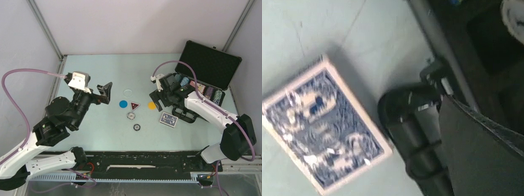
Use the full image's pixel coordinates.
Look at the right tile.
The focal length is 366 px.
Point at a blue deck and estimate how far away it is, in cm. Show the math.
Location: (321, 136)
Endpoints: (287, 153), (359, 103)
Size in pixels = sqrt((359 - 287)^2 + (153 - 103)^2) = 88 px
True size ≈ 6.5 cm
Distance from the camera = focal length * true size / size in pixels = 366 * 6.5 / 88 = 27.0 cm
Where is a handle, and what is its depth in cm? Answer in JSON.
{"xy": [413, 131], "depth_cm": 26.5}
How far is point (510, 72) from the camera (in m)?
0.23
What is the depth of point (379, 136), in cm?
26.9
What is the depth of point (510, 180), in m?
0.09
